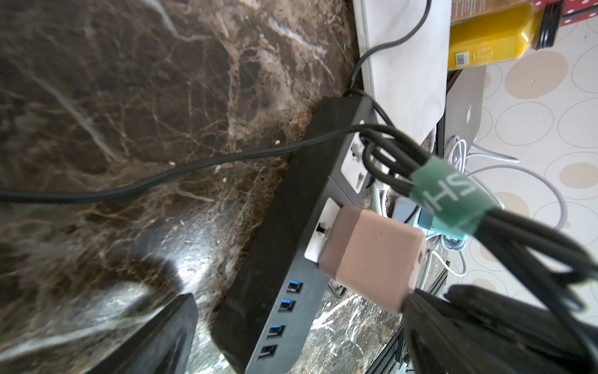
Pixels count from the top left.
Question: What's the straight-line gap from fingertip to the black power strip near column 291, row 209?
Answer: 4.5 cm

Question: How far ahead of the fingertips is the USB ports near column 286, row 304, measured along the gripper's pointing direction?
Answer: 1.3 cm

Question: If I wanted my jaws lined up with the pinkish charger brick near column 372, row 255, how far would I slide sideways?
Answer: Right 4.0 cm

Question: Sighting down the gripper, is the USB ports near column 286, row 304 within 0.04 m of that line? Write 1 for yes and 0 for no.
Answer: 1

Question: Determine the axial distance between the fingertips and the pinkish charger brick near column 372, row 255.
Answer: 1.9 cm

